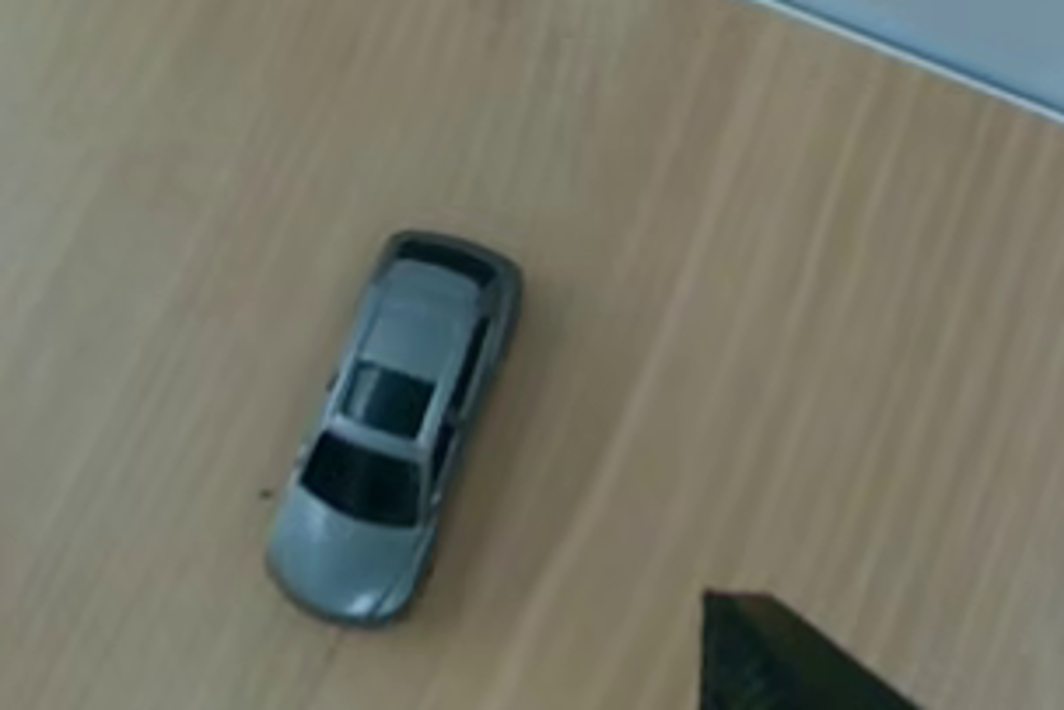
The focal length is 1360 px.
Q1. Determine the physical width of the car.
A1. 0.9 in.

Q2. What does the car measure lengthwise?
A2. 2.6 in.

